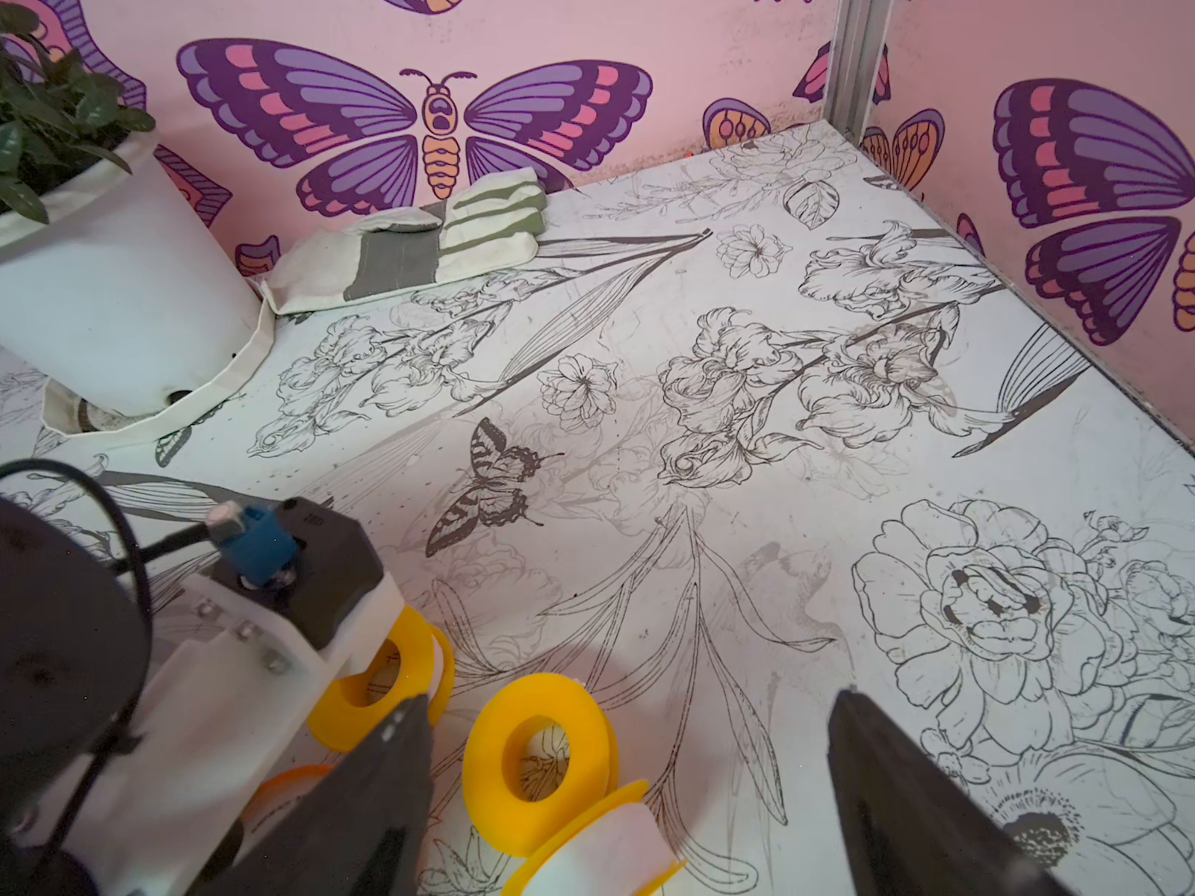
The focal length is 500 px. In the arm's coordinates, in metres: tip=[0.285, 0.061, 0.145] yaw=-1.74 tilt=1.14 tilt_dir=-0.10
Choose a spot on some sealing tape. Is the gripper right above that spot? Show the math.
Sealing tape: pixel (610, 853)
Spot straight below the gripper: (681, 804)
Offset right in the picture ~ -0.020 m
Offset up in the picture ~ -0.016 m
Picture right, in the arm's axes = (cos(yaw), sin(yaw)) = (cos(-1.74), sin(-1.74)) = (-0.168, -0.986)
Picture up, in the arm's axes = (-sin(yaw), cos(yaw)) = (0.986, -0.168)
Move = offset right * picture right + offset up * picture up = -0.020 * (-0.168, -0.986) + (-0.016) * (0.986, -0.168) = (-0.012, 0.022) m
New position = tip + move = (0.285, 0.061) + (-0.012, 0.022) = (0.273, 0.083) m
Distance to move = sqrt((-0.012)**2 + 0.022**2) = 0.025 m
Lined up (within 0.02 m)? 0.025 >= 0.02, so no
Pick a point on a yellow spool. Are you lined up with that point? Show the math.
Yellow spool: pixel (516, 823)
Spot straight below the gripper: (681, 804)
Offset right in the picture ~ -0.058 m
Offset up in the picture ~ -0.008 m
Picture right, in the arm's axes = (cos(yaw), sin(yaw)) = (cos(-1.74), sin(-1.74)) = (-0.168, -0.986)
Picture up, in the arm's axes = (-sin(yaw), cos(yaw)) = (0.986, -0.168)
Move = offset right * picture right + offset up * picture up = -0.058 * (-0.168, -0.986) + (-0.008) * (0.986, -0.168) = (0.002, 0.059) m
New position = tip + move = (0.285, 0.061) + (0.002, 0.059) = (0.287, 0.120) m
Distance to move = sqrt(0.002**2 + 0.059**2) = 0.059 m
Lined up (within 0.02 m)? 0.059 >= 0.02, so no
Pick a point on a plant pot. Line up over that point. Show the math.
Plant pot: pixel (113, 293)
Spot straight below the gripper: (681, 804)
Offset right in the picture ~ -0.335 m
Offset up in the picture ~ 0.238 m
Picture right, in the arm's axes = (cos(yaw), sin(yaw)) = (cos(-1.74), sin(-1.74)) = (-0.168, -0.986)
Picture up, in the arm's axes = (-sin(yaw), cos(yaw)) = (0.986, -0.168)
Move = offset right * picture right + offset up * picture up = -0.335 * (-0.168, -0.986) + 0.238 * (0.986, -0.168) = (0.291, 0.290) m
New position = tip + move = (0.285, 0.061) + (0.291, 0.290) = (0.576, 0.351) m
Distance to move = sqrt(0.291**2 + 0.290**2) = 0.411 m
Lined up before moving (within 0.02 m)? 0.411 >= 0.02, so no
